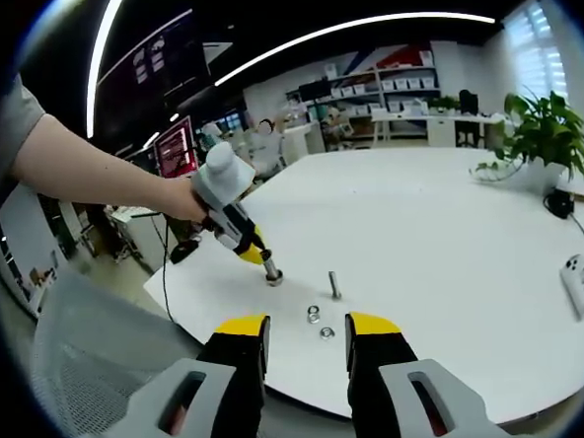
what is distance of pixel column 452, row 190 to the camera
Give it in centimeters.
49cm

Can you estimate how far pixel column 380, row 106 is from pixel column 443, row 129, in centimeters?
269cm

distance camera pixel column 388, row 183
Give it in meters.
0.65m

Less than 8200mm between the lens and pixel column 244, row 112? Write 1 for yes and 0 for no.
1

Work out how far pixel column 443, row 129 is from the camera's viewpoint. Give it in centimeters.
205cm

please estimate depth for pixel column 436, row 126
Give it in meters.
2.09m

